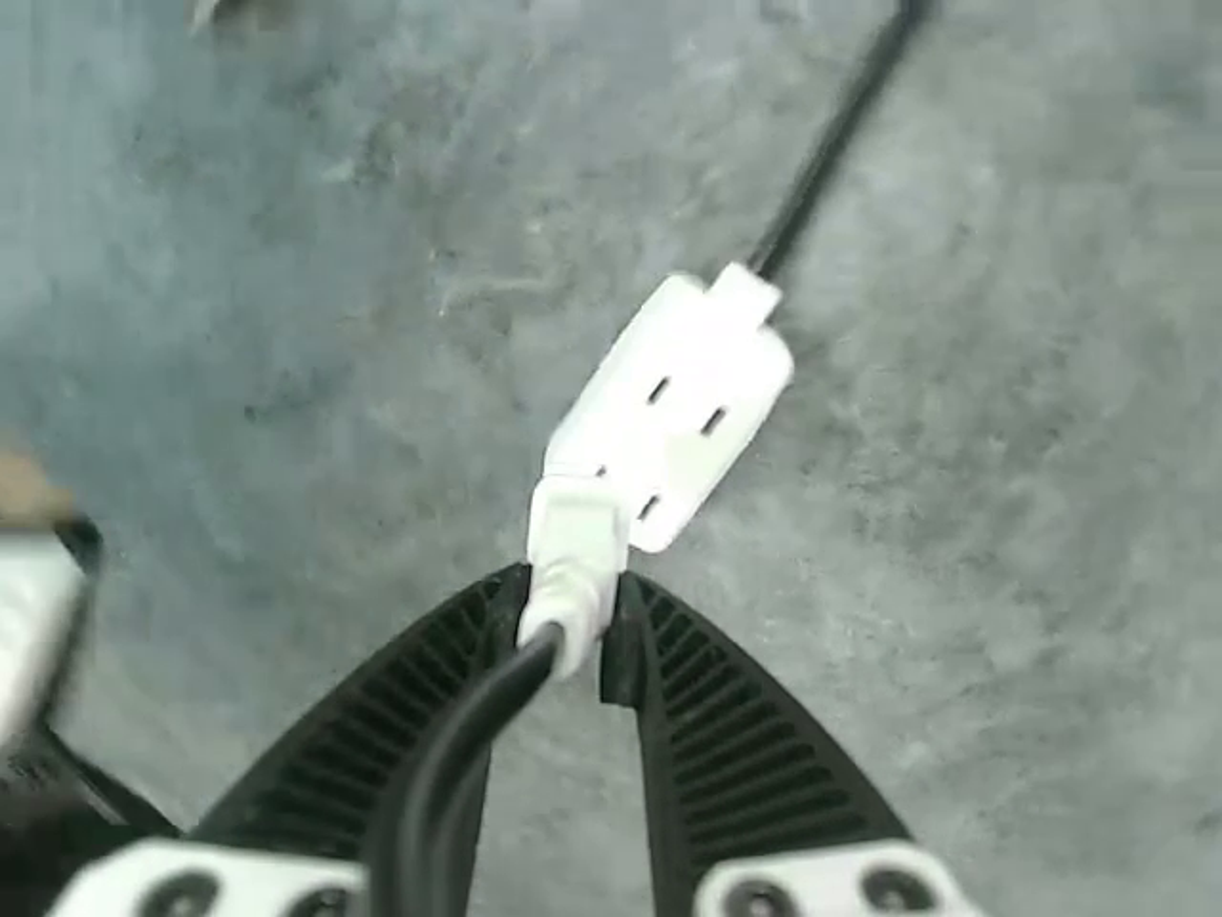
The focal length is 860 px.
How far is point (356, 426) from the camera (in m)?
0.184
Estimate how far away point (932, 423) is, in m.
0.181
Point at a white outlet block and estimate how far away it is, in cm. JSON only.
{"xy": [673, 405], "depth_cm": 16.0}
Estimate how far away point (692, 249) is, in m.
0.167
